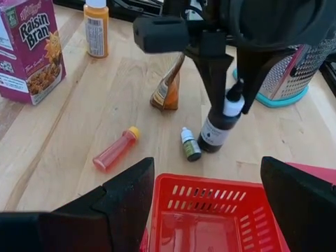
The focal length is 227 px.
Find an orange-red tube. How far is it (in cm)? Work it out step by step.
Position in the image: (115, 150)
Edge pixels: (97, 167), (138, 130)
Size in the image = √((138 − 97)² + (167 − 130)²) = 55 px
Real size ≈ 6.5 cm
Distance from the camera = focal length × real size / size in the image = 227 × 6.5 / 55 = 26.8 cm
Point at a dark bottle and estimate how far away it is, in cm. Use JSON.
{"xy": [220, 123], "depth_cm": 26.2}
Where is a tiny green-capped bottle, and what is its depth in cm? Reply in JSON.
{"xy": [189, 144], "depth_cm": 29.0}
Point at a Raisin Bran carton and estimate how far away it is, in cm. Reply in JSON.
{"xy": [26, 46], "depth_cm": 23.9}
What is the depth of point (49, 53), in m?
0.28
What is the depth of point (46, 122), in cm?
27.8
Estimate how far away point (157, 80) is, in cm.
37.9
